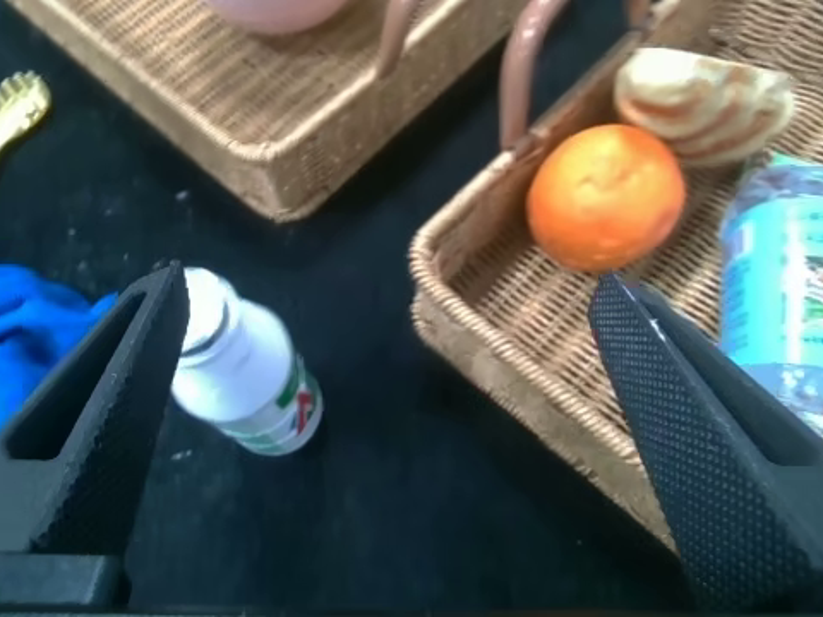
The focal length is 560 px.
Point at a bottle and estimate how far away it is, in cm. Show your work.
Pixel: (246, 381)
Endpoints: (202, 421), (274, 315)
Size in pixels = √((274 - 202)² + (421 - 315)²) = 128 px
Real size ≈ 5.0 cm
Depth = focal length · real size / size in pixels = 560 · 5.0 / 128 = 21.9 cm
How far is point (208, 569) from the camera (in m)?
0.284
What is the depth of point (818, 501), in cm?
7.0
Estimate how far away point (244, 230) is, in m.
0.365
